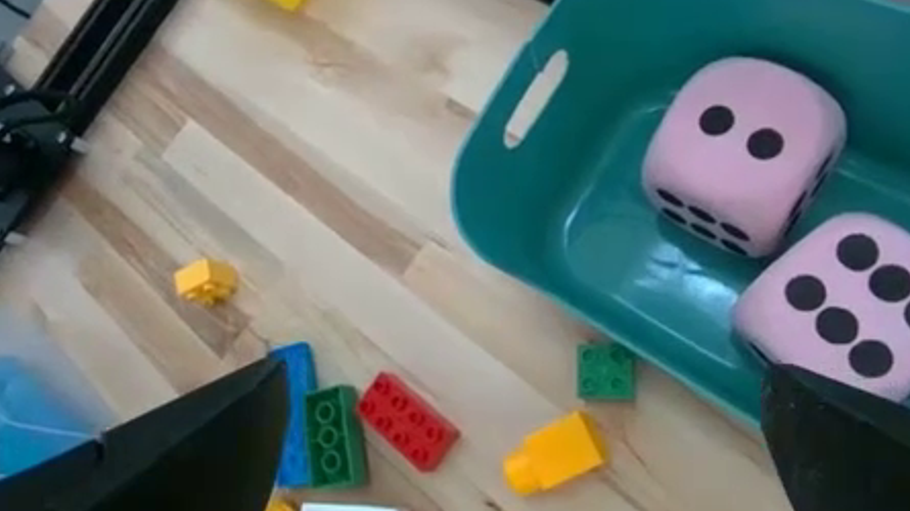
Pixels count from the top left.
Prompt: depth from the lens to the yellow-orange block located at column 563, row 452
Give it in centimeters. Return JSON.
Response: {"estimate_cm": 37.4}

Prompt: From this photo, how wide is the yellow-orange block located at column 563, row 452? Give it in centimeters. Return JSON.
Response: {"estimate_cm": 3.1}

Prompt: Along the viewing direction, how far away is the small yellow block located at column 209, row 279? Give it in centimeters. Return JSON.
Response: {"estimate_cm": 49.8}

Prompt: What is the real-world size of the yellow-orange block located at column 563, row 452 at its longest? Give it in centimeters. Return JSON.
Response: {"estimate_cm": 6.0}

